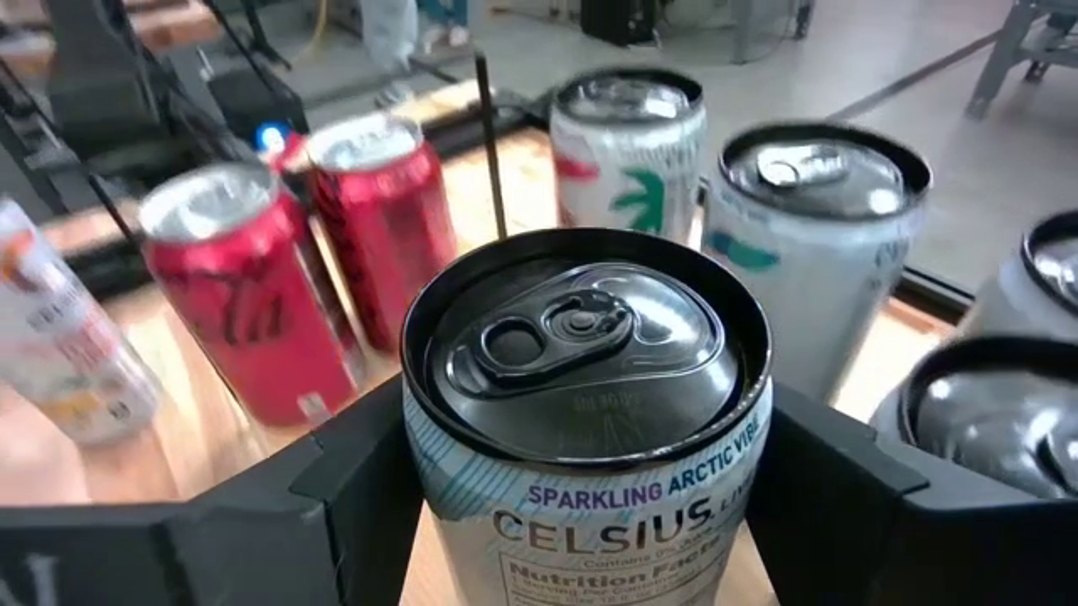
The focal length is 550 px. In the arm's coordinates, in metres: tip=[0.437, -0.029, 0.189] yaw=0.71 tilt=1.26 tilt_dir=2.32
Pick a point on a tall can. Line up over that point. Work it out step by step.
Tall can: at (585, 350)
Going straight down, the gripper lands at: (589, 391)
Gap right in the image ≈ 0.000 m
Gap up in the image ≈ -0.017 m (measured parallel to the ground, though from here the point appears above the landing spot)
Image right, in the arm's axes = (cos(yaw), sin(yaw)) = (cos(0.71), sin(0.71)) = (0.758, 0.652)
Image up, in the arm's axes = (-sin(yaw), cos(yaw)) = (-0.652, 0.758)
Move = gap right × image right + gap up × image up = 0.000 × (0.758, 0.652) + (-0.017) × (-0.652, 0.758) = (0.011, -0.013) m
New position = tip + move = (0.437, -0.029) + (0.011, -0.013) = (0.448, -0.042) m
Length of the move = √(0.011² + (-0.013)²) = 0.017 m
Lined up already (within 0.02 m)? 0.017 < 0.02, so yes
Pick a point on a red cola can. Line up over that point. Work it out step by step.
Red cola can: at (233, 261)
Going straight down, the gripper lands at: (589, 391)
Gap right in the image ≈ -0.133 m
Gap up in the image ≈ 0.103 m
Image right, in the arm's axes = (cos(yaw), sin(yaw)) = (cos(0.71), sin(0.71)) = (0.758, 0.652)
Image up, in the arm's axes = (-sin(yaw), cos(yaw)) = (-0.652, 0.758)
Move = gap right × image right + gap up × image up = -0.133 × (0.758, 0.652) + 0.103 × (-0.652, 0.758) = (-0.168, -0.009) m
New position = tip + move = (0.437, -0.029) + (-0.168, -0.009) = (0.269, -0.038) m
Length of the move = √((-0.168)² + (-0.009)²) = 0.168 m
Lined up already (within 0.02 m)? 0.168 ≥ 0.02, so no
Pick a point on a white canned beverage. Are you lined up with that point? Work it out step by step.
White canned beverage: at (814, 219)
Going straight down, the gripper lands at: (589, 391)
Gap right in the image ≈ 0.060 m
Gap up in the image ≈ 0.046 m
Image right, in the arm's axes = (cos(yaw), sin(yaw)) = (cos(0.71), sin(0.71)) = (0.758, 0.652)
Image up, in the arm's axes = (-sin(yaw), cos(yaw)) = (-0.652, 0.758)
Move = gap right × image right + gap up × image up = 0.060 × (0.758, 0.652) + 0.046 × (-0.652, 0.758) = (0.015, 0.074) m
New position = tip + move = (0.437, -0.029) + (0.015, 0.074) = (0.452, 0.045) m
Length of the move = √(0.015² + 0.074²) = 0.076 m
Lined up (within 0.02 m)? 0.076 ≥ 0.02, so no
